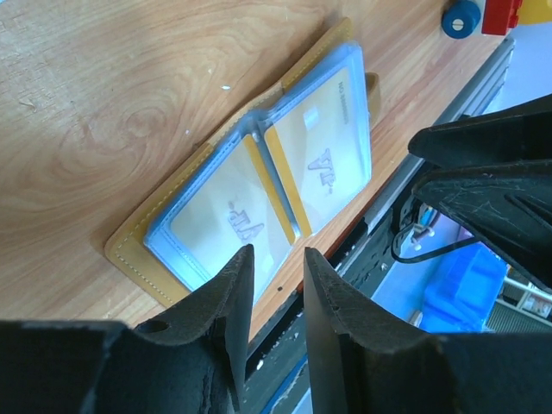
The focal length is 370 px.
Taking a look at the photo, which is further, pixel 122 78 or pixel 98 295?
pixel 98 295

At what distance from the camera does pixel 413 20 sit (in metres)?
0.26

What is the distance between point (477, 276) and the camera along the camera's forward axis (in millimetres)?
748

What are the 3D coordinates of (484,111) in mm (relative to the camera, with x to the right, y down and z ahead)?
(318, -146, 562)

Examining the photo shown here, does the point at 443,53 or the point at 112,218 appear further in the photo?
the point at 443,53

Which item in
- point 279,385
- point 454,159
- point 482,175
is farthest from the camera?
point 279,385

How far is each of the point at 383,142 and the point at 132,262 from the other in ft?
0.73

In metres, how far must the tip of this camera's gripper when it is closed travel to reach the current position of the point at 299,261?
0.11

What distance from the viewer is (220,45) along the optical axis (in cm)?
14.2

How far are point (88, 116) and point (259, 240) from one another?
0.335 ft

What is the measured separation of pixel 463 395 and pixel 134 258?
0.13 meters

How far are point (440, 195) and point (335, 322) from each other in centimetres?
10.1

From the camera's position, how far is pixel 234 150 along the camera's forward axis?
0.16 m

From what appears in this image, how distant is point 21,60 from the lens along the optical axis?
0.10m

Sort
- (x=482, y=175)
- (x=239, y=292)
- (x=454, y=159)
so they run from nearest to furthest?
(x=239, y=292)
(x=482, y=175)
(x=454, y=159)

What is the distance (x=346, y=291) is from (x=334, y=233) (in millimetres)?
188

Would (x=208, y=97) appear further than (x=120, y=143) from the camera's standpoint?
Yes

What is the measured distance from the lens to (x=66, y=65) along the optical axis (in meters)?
0.10

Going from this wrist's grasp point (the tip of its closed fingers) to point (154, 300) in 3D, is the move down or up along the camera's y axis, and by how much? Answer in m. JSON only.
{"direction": "down", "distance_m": 0.022}

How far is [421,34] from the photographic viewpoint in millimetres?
282

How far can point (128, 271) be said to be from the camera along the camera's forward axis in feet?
0.46

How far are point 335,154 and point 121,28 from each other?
0.394 ft

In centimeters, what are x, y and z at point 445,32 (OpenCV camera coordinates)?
(14.2, -14.6, 30.9)

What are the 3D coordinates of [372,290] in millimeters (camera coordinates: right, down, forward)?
(106, 92, 409)

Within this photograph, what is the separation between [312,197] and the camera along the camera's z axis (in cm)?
20.2

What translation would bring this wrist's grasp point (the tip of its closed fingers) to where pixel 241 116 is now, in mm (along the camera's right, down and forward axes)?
(-15, -57, 10)

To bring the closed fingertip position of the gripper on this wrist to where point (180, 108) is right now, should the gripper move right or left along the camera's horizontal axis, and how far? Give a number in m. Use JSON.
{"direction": "left", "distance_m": 0.036}
